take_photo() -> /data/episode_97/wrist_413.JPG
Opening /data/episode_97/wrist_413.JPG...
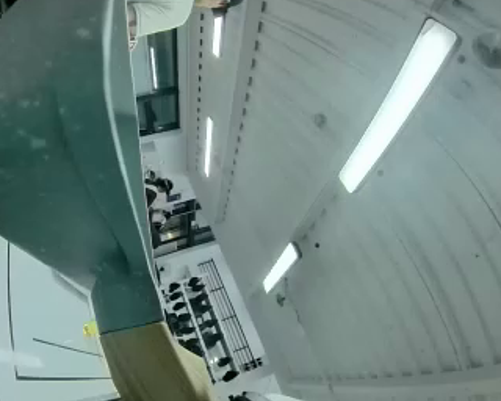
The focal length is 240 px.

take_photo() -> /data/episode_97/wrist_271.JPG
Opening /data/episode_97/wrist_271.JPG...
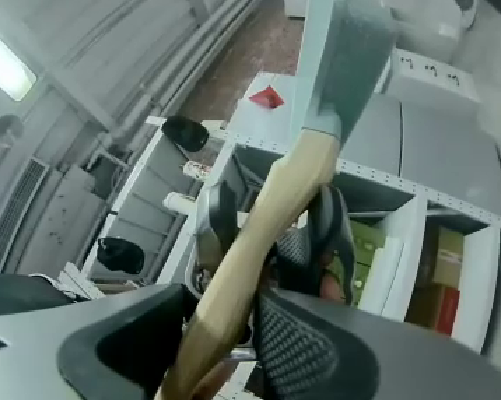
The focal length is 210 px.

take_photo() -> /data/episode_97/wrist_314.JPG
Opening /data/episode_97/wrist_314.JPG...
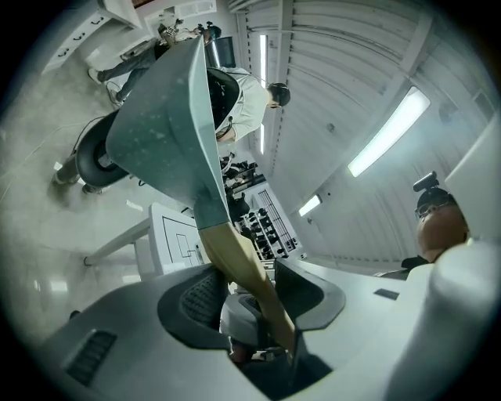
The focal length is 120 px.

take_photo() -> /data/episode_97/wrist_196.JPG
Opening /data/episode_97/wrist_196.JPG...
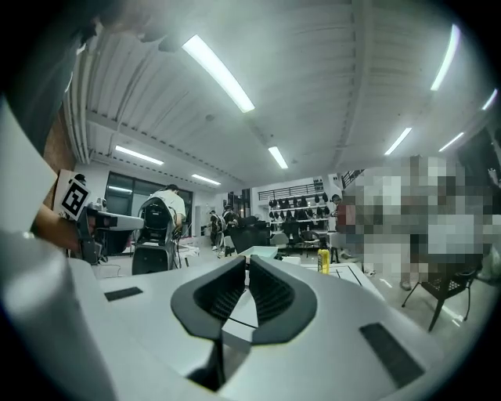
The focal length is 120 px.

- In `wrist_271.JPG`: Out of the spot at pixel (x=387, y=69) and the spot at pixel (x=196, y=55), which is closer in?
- The closer one is the spot at pixel (x=387, y=69).
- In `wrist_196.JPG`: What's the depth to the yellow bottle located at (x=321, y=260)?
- The yellow bottle located at (x=321, y=260) sits about 0.50 metres away.
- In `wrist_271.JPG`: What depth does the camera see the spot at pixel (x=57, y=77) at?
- The depth is 0.95 metres.
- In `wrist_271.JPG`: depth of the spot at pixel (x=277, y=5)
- That's 2.80 metres.
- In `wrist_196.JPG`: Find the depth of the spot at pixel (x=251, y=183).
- Around 4.46 metres.
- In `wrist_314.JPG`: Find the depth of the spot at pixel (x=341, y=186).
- It's roughly 2.00 metres from the lens.
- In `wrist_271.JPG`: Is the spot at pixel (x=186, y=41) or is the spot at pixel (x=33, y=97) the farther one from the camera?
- The spot at pixel (x=186, y=41) is further.
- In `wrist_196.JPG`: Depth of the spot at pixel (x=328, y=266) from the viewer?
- Maybe 0.48 metres.
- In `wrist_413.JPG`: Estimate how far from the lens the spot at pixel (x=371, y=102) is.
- The camera is 2.12 metres from the spot at pixel (x=371, y=102).
